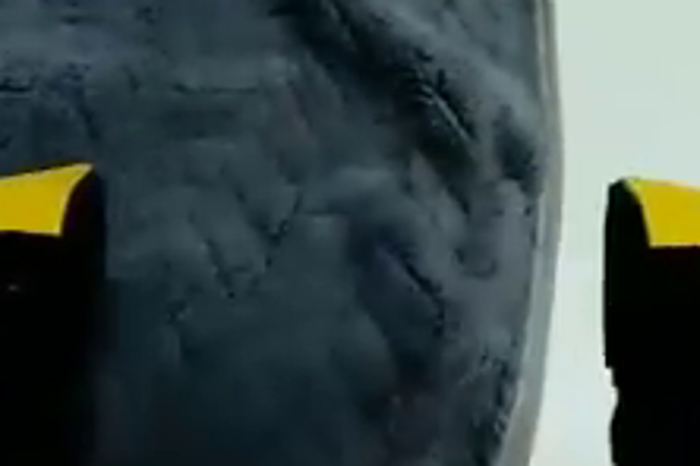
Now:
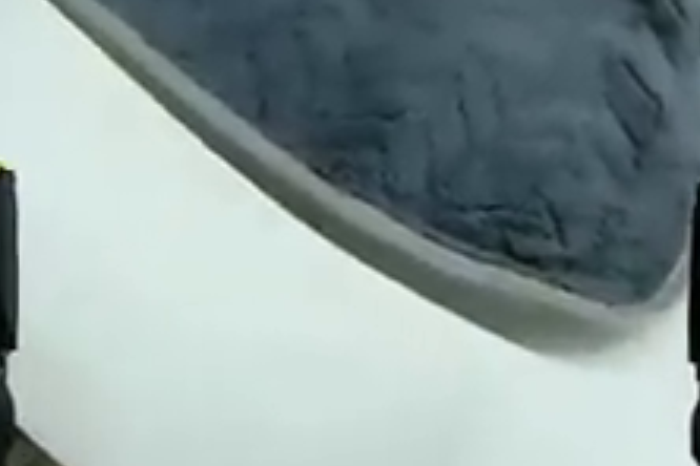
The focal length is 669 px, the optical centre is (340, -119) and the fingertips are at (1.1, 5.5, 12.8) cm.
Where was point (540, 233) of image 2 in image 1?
out of view
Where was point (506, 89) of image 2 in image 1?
[193, 325]
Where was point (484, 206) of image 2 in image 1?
out of view
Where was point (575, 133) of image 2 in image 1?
[311, 373]
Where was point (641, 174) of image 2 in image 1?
[417, 416]
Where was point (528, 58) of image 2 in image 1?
[229, 261]
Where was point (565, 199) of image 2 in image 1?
out of view
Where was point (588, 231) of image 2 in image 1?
out of view
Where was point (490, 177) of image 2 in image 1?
out of view
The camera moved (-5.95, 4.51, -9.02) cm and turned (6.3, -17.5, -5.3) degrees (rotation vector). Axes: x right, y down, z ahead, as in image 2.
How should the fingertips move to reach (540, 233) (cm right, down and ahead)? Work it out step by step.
Same point in image 1: out of view, so can't triangulate
Depth by eye ≈ 16.3 cm
Right of the camera ≈ 5.6 cm
Down from the camera ≈ 9.9 cm
From the fingertips = (right, down, depth) - fingertips = (5.6, 9.9, 16.3) - (1.1, 5.5, 12.8) = (4.5, 4.4, 3.5) cm
If I closed now, would that point be between the fingertips? no
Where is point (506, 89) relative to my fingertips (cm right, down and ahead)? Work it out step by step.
Same point in image 1: (193, 325)
Lens distortion: too large to triangulate
Depth by eye ≈ 20.9 cm
Right of the camera ≈ 5.5 cm
Down from the camera ≈ 6.9 cm
From the fingertips = (right, down, depth) - fingertips = (5.5, 6.9, 20.9) - (1.1, 5.5, 12.8) = (4.4, 1.4, 8.1) cm
If I closed now, would that point be between the fingertips? no
